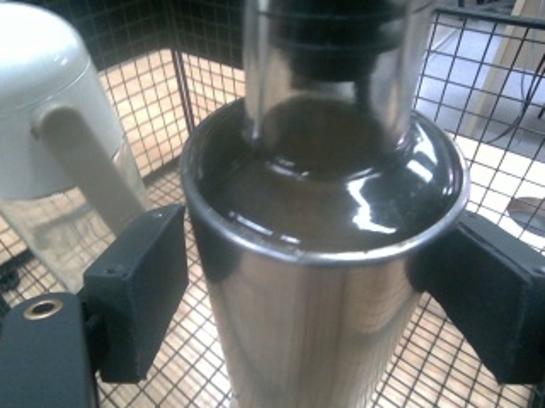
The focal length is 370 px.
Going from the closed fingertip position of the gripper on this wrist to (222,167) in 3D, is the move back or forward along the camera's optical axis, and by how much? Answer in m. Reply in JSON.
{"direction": "back", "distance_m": 0.046}

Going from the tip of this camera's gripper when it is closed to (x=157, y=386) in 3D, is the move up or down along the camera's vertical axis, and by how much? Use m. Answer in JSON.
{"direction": "down", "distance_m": 0.095}

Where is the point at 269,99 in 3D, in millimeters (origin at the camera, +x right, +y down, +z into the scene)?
(0, -16, 58)

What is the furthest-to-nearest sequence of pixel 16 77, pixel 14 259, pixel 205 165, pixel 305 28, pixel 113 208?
pixel 14 259 > pixel 113 208 > pixel 16 77 > pixel 205 165 > pixel 305 28

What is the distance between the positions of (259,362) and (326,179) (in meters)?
0.04

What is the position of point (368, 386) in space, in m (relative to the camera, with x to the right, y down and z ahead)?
(0.024, 0.046, 0.092)

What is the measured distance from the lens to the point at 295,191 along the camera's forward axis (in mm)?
60

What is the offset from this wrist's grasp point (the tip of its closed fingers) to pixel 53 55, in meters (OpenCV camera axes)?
(-0.083, -0.056, 0.011)

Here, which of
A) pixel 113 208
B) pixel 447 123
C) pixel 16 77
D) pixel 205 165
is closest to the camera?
pixel 205 165

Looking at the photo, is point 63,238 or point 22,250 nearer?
point 63,238

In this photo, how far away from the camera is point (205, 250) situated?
6.8 centimetres

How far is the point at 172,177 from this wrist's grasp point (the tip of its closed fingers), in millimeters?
256

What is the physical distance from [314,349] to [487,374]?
18.4 centimetres

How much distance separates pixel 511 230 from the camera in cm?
28.4

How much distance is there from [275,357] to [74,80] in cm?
11.5

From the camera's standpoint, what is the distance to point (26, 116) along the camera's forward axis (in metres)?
0.12

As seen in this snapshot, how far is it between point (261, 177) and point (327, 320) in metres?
0.03

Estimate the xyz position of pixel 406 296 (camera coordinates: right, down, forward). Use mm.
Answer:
(24, 17, 66)

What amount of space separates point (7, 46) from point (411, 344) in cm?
23.4

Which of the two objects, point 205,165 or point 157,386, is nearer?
point 205,165

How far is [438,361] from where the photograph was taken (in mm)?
208

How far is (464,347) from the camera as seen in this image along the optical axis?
0.21m

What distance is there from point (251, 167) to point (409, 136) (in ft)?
0.10

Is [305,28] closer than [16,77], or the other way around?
[305,28]

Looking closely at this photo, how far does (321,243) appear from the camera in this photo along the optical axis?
0.06 meters

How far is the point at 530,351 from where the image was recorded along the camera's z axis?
0.218 ft

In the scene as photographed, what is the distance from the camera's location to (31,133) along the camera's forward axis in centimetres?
12.4
